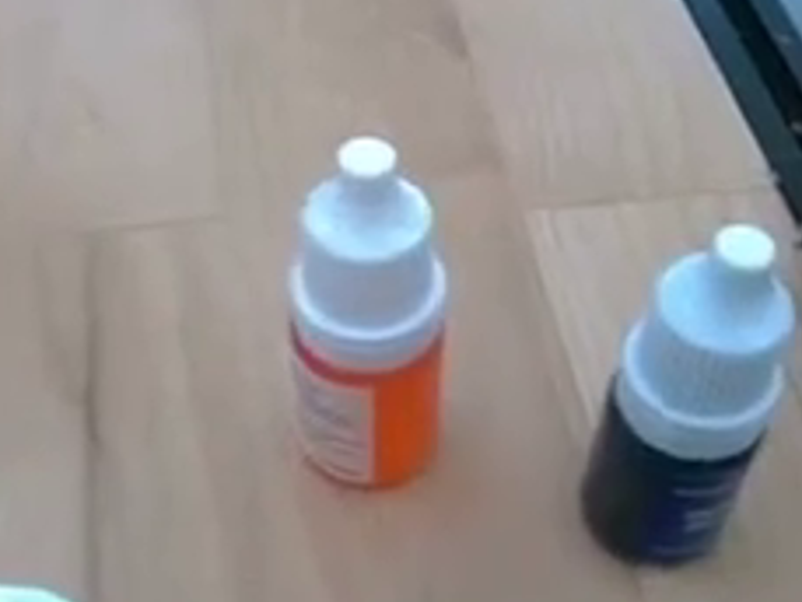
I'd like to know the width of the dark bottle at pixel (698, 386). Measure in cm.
1.7 centimetres.
